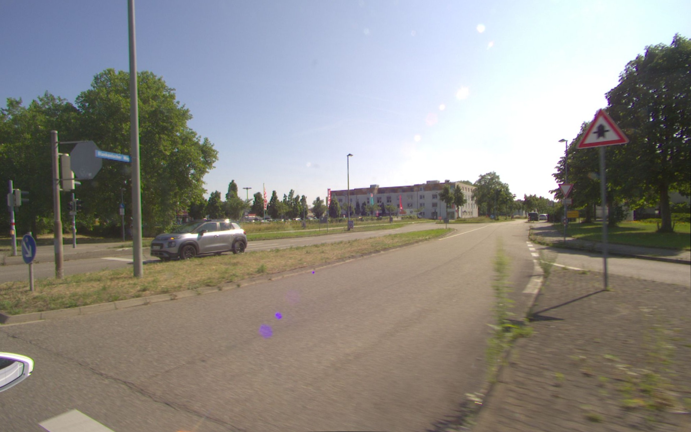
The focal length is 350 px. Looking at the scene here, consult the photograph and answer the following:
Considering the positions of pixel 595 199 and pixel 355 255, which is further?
pixel 595 199

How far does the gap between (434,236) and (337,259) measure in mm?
14359

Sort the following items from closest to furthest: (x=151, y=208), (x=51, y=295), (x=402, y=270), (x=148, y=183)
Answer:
1. (x=51, y=295)
2. (x=402, y=270)
3. (x=148, y=183)
4. (x=151, y=208)

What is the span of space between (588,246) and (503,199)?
59.1 metres

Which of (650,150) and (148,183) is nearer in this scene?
(650,150)

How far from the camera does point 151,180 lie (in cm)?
3289

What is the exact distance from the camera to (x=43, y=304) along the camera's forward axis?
20.2 feet

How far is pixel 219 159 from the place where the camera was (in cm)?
3784

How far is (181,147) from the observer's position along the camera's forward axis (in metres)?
34.1

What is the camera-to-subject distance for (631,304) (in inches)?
241

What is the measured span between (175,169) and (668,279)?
36.0 m

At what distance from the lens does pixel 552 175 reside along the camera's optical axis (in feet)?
146

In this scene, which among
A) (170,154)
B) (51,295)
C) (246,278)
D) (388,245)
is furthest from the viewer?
(170,154)

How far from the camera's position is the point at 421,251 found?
16892mm

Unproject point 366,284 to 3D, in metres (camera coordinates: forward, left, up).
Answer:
(8.40, -0.48, -1.42)

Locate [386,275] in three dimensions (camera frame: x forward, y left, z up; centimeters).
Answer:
(981, -113, -140)

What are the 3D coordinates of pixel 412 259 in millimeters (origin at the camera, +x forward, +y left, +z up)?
(13446, -2522, -1358)

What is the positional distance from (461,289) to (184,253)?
10820mm

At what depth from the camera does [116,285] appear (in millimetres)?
7824

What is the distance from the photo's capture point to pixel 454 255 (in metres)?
14.7

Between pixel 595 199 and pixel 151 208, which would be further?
pixel 151 208

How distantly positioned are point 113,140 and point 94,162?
110 ft

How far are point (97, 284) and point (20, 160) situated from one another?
136 ft
